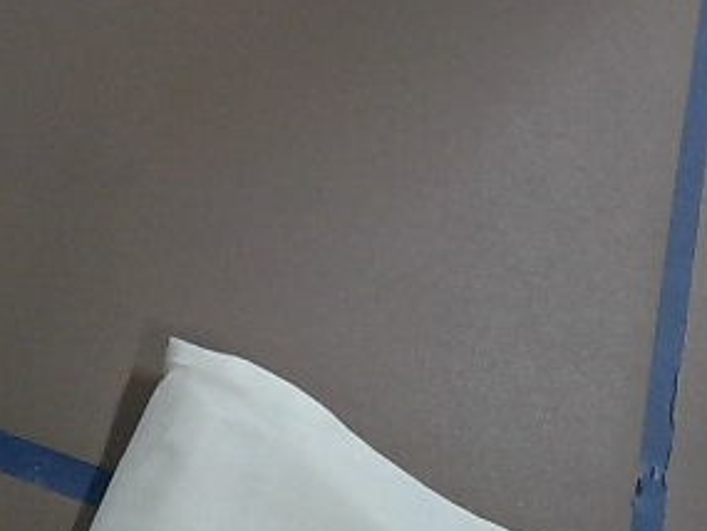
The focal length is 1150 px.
Check which of the surface at (256, 509) and the surface at (122, 60) is farther from the camera.
(a) the surface at (122, 60)
(b) the surface at (256, 509)
a
Along the viewing direction, how far away is the surface at (207, 58)?
(a) 0.73 m
(b) 0.36 m
(c) 0.51 m
(d) 1.03 m
b
Estimate how far from the lens the surface at (204, 356) is.
(a) 0.16 m
(b) 0.30 m
b
distance camera the surface at (164, 241)
(a) 0.09 m
(b) 0.17 m
(c) 0.05 m
(d) 0.33 m
d
